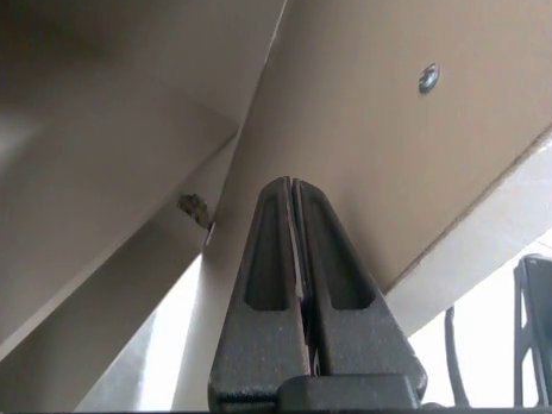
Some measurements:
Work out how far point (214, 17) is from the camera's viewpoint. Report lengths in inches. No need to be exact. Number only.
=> 17
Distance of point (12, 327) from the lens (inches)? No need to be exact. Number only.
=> 10
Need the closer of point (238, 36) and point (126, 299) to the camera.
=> point (238, 36)
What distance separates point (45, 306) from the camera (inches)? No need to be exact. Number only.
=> 10
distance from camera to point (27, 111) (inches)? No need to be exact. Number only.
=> 15
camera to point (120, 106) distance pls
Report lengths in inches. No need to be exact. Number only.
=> 18
